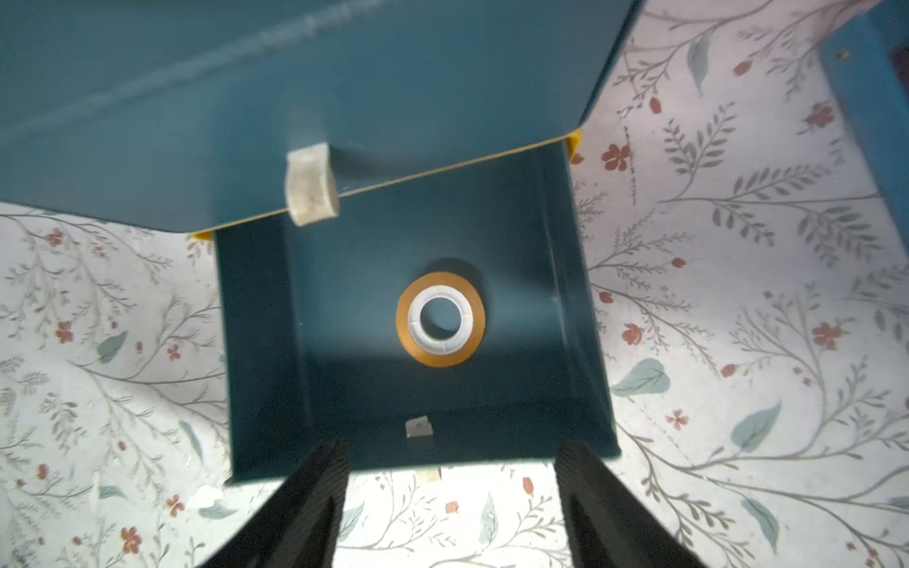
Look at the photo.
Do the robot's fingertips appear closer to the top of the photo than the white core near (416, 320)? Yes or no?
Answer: no
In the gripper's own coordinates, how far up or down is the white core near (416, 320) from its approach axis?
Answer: down 2.8 centimeters
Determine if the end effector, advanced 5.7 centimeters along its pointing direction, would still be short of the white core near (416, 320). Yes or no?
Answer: yes
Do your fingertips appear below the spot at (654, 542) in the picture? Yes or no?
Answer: no
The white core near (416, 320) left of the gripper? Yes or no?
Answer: yes
